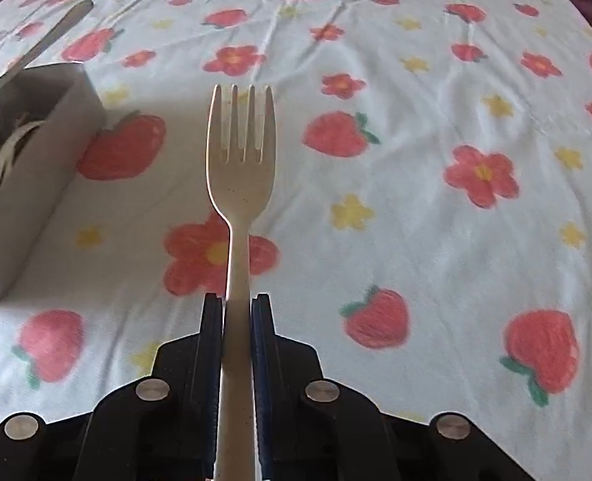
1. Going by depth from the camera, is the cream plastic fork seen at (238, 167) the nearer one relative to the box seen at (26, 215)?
Yes
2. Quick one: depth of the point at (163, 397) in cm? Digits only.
7.6
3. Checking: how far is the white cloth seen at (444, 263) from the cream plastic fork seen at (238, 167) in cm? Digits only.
14.1
